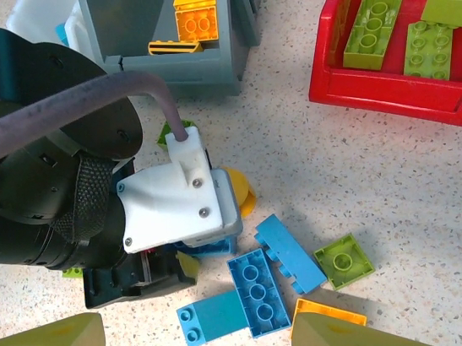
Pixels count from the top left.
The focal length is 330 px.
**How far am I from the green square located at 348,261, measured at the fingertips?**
Close to 19.1 cm.

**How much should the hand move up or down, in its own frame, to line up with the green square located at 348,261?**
Move 7.3 cm down.

